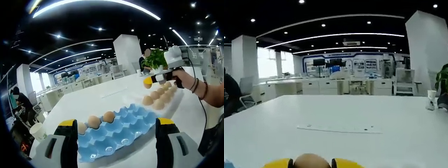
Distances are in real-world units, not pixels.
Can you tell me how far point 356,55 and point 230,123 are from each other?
6076 mm

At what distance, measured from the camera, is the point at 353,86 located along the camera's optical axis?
20.048 feet

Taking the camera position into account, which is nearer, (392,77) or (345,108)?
(345,108)

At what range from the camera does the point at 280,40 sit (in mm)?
5356

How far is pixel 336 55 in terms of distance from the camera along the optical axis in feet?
20.139

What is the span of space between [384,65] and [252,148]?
3.379 metres

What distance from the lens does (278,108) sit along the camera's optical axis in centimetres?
65.2

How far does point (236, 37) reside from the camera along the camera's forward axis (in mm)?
3236

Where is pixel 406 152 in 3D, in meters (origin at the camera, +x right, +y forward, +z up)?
(0.193, 0.250, -0.163)

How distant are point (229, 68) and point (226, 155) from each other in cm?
546.2

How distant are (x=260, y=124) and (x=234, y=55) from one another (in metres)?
4.584

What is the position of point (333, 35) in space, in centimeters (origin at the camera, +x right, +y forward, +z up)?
(-4.6, 529.6, 219.6)

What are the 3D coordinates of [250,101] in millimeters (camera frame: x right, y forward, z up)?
(-1481, 1780, -274)

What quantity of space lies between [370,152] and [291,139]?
0.752 ft

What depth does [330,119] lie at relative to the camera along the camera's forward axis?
0.491 m

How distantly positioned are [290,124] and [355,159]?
0.296 metres

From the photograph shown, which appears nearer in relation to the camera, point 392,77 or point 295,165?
point 295,165

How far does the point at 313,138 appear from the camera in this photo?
340 mm

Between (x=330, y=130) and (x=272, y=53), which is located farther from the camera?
(x=272, y=53)

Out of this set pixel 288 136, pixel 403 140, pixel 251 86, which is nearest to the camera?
pixel 403 140

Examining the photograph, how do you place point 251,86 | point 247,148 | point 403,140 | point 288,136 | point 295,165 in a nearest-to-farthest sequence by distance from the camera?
point 295,165 → point 247,148 → point 403,140 → point 288,136 → point 251,86

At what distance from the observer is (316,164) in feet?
0.286

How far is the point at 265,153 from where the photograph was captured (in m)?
0.247
